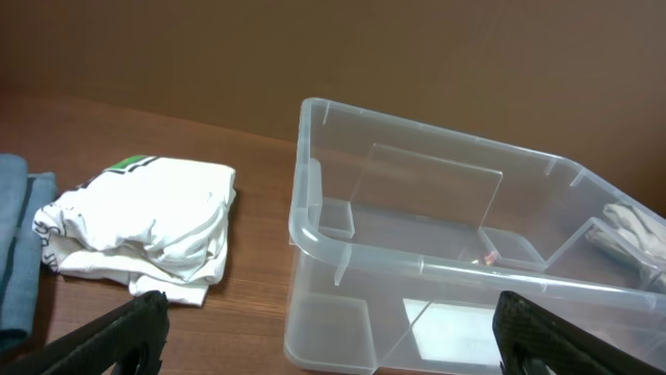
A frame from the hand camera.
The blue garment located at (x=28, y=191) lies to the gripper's left.
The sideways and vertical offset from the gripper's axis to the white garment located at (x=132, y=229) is 16.5 centimeters to the left and 8.0 centimeters down.
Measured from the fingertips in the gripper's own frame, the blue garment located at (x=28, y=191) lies 27.9 centimeters to the left, 6.4 centimeters down and 20.1 centimeters forward.
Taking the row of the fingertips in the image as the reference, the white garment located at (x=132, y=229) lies above it.
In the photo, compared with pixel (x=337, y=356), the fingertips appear higher.
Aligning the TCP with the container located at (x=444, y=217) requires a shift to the right.
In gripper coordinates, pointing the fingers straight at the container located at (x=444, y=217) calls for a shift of 16.5 centimeters to the right and 18.8 centimeters down.
